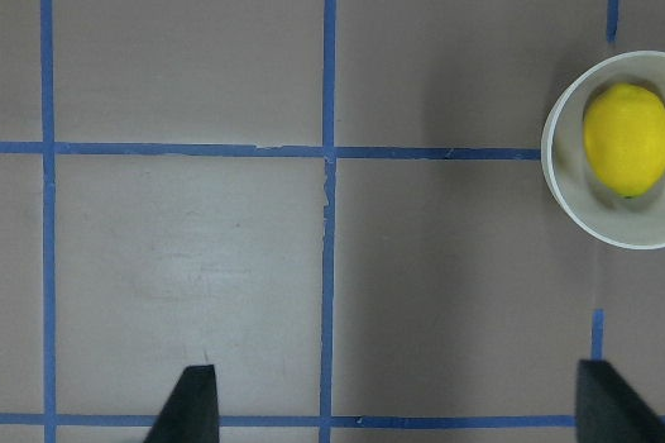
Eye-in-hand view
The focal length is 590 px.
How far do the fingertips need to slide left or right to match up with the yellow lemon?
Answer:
7.9 inches to the right
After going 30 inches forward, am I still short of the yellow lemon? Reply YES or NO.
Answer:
NO
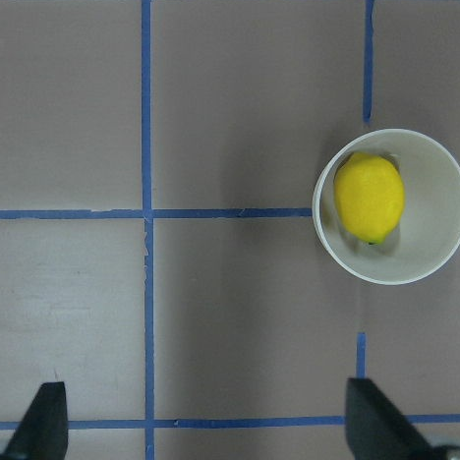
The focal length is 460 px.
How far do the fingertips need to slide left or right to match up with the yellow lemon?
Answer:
7.2 inches to the right
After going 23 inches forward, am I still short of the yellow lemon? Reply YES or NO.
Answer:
NO
